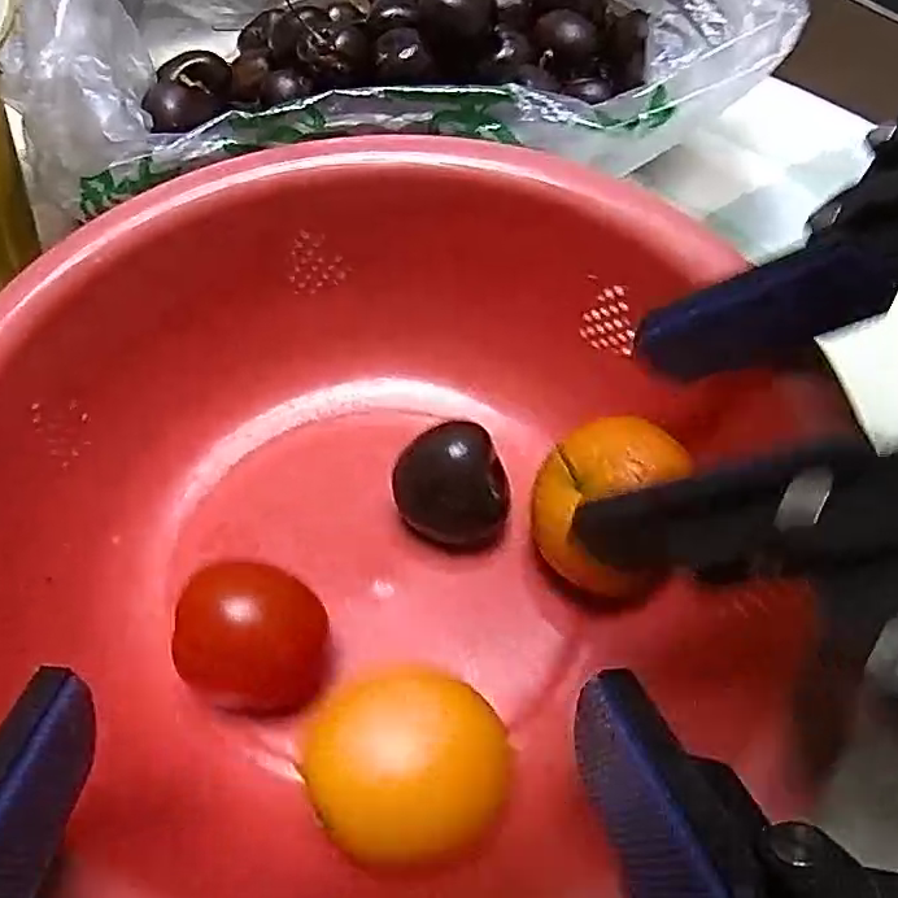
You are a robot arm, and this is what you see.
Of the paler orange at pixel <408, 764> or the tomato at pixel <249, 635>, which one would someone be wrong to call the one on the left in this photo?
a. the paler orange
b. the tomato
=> a
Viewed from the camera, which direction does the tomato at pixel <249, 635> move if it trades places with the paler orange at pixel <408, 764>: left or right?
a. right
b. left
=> a
